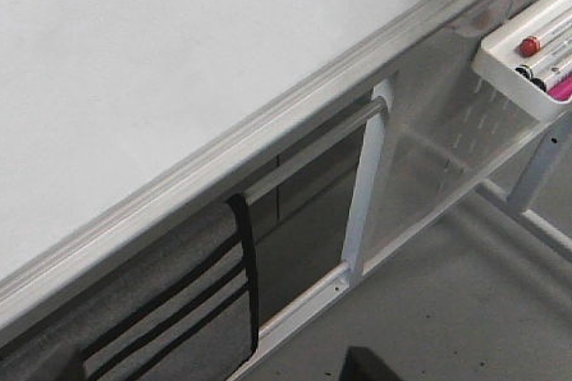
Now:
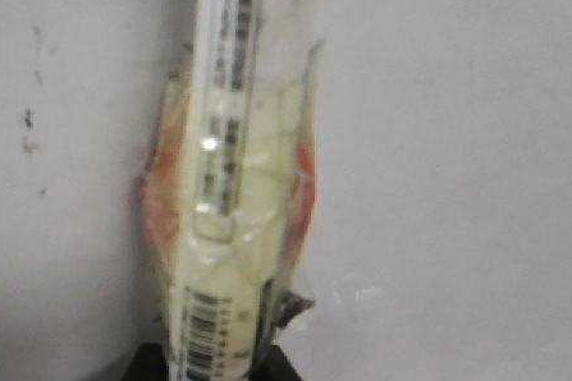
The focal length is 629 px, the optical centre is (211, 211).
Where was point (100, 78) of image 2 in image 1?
out of view
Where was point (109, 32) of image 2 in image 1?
out of view
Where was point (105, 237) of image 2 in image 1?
out of view
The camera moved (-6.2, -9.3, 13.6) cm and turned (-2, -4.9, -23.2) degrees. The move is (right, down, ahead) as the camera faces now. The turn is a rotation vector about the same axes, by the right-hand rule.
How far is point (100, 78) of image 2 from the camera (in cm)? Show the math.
In image 1: out of view, so can't triangulate
Depth ~ 9.5 cm
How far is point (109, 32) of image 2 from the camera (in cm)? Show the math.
In image 1: out of view, so can't triangulate
Depth ~ 9.3 cm
